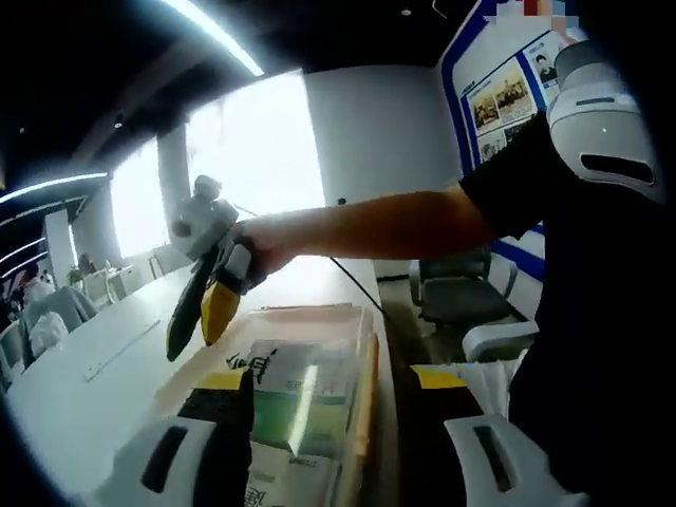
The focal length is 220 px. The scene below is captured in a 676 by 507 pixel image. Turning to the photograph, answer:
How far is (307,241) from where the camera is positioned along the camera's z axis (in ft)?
0.760

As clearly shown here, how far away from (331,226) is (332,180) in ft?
7.064

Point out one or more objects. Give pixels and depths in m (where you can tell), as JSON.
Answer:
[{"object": "grey office chair", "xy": [459, 296], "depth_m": 1.056}, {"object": "clear plastic storage bin", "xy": [364, 364]}]

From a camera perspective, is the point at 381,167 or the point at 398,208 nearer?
the point at 398,208

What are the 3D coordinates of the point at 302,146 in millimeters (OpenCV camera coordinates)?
(-347, -1314, 2144)

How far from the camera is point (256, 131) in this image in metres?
2.137

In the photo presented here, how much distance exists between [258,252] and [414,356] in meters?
1.285

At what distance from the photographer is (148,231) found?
2661mm

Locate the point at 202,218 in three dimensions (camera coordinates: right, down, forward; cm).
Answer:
(-13.9, -5.2, 20.1)

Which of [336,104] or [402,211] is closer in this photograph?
[402,211]

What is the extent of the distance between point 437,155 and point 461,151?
28.4 centimetres

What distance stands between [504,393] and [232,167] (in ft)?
9.563

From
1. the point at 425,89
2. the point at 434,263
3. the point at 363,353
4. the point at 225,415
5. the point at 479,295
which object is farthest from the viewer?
the point at 425,89

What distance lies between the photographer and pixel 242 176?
232.4 cm

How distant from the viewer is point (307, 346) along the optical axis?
0.187 meters

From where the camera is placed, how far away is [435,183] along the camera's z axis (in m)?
2.054

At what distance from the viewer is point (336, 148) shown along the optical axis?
2087mm

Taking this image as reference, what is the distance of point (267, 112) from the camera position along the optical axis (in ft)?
6.725
